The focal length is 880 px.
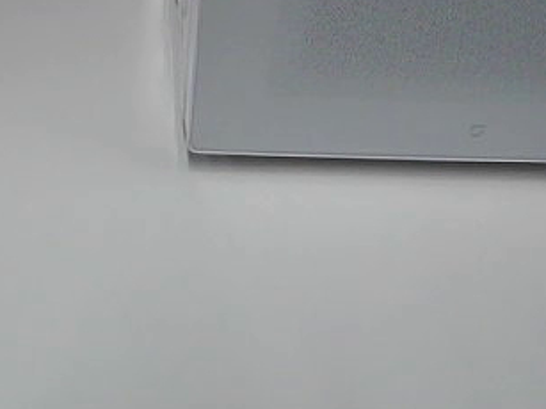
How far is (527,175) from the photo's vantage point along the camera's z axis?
56.4 centimetres

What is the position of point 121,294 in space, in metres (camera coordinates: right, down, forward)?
(-0.081, 0.048, 0.466)

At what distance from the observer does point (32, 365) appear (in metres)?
0.428

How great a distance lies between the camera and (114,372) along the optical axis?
0.430m

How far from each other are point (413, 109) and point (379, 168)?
5.0 centimetres

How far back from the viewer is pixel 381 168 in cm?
55.6

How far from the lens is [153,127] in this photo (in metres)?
0.566

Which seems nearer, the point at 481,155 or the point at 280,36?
the point at 280,36

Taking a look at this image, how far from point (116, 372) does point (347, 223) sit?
6.57 inches

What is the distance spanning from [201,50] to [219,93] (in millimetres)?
29

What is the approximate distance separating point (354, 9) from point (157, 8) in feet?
0.777

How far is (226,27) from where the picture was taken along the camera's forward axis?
18.33 inches

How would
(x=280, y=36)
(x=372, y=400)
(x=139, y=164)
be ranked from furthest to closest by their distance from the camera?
(x=139, y=164)
(x=280, y=36)
(x=372, y=400)

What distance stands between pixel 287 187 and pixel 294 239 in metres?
0.044

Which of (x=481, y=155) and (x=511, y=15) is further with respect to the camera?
(x=481, y=155)

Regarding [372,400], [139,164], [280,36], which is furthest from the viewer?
[139,164]

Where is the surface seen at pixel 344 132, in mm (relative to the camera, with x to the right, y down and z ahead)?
(42, -43, 529)

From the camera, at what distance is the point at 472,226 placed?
1.725 feet

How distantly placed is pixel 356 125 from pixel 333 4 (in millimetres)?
84

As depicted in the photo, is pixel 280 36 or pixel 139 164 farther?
pixel 139 164

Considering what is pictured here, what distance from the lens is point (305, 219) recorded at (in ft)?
1.697

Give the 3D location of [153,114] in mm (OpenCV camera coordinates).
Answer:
(-78, -59, 574)

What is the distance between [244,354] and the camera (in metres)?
0.445
